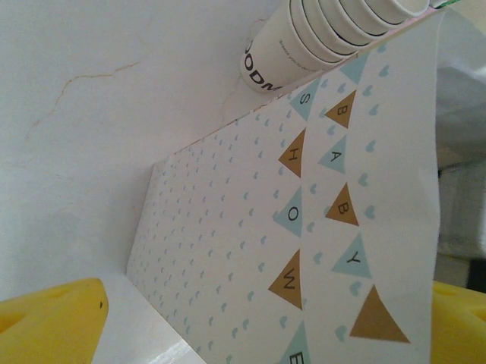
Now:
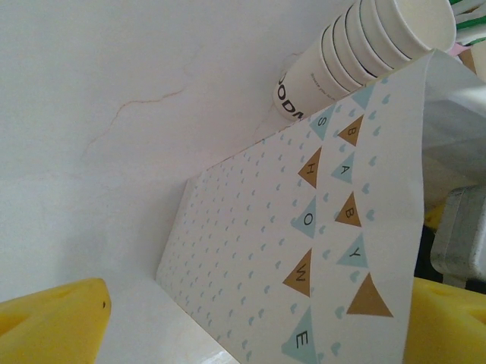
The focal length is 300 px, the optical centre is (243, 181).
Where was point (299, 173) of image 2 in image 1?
[280, 159]
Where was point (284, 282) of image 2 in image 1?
[270, 289]
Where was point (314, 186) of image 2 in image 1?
[299, 175]
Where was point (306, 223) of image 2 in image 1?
[291, 218]
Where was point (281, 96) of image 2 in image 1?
[248, 67]
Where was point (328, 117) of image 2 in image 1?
[312, 94]
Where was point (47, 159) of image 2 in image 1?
out of view
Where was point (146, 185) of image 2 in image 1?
[105, 171]
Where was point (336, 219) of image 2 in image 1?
[326, 215]
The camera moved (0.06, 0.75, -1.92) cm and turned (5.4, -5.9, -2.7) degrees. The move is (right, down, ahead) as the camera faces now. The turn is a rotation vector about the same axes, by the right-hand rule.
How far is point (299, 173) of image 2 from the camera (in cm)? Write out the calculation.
In image 1: (280, 159)
Lens distortion: small
Corrected for the turn = (280, 159) rotated by (-5.4, 5.9, 2.7) degrees = (312, 190)
Parallax in y = 190 - 173 = 17 px
Pixels from centre = 190 - 181 = 9 px
Depth = (focal length * move down - pixels from centre * move ahead) / parallax = (300 * 0.75 - 9 * (-1.92)) / 17 = (225 - (-17.28)) / 17 = 242.28 / 17 = 14.3 cm
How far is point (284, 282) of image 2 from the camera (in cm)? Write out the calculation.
In image 1: (270, 289)
Lens distortion: small
Corrected for the turn = (270, 289) rotated by (-5.4, 5.9, 2.7) degrees = (297, 326)
Parallax in y = 326 - 282 = 44 px
Pixels from centre = 326 - 181 = 145 px
Depth = (focal length * move down - pixels from centre * move ahead) / parallax = (300 * 0.75 - 145 * (-1.92)) / 44 = (225 - (-278.4)) / 44 = 503.4 / 44 = 11.4 cm
